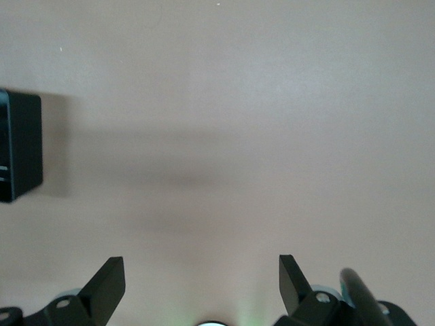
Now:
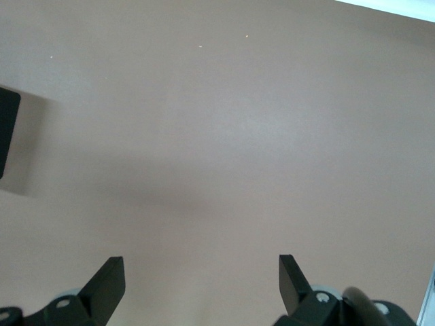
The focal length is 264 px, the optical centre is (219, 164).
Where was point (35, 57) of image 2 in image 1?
[44, 52]
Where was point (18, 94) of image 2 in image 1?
[38, 96]
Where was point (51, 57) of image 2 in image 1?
[60, 49]
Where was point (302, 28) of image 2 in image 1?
out of view
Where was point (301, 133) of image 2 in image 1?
[347, 86]
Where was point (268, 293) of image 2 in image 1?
[327, 261]
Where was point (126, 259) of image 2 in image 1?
[176, 245]
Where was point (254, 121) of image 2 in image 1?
[291, 81]
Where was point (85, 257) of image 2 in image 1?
[137, 247]
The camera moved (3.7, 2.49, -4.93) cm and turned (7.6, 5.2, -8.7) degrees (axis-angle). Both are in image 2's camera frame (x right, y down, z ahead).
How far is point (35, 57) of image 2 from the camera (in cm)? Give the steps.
Same point in image 1: (44, 52)
Lens distortion: small
Corrected for the turn = (44, 52) rotated by (-7.6, -5.2, 8.7) degrees = (35, 59)
Shift in y = 59 - 57 = 2 px, too small to triangulate
Depth ≈ 63.2 cm
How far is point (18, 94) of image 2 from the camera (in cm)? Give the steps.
Same point in image 1: (38, 96)
Lens distortion: small
Corrected for the turn = (38, 96) rotated by (-7.6, -5.2, 8.7) degrees = (18, 100)
Shift in y = 100 - 94 = 6 px, too small to triangulate
Depth ≈ 62.6 cm
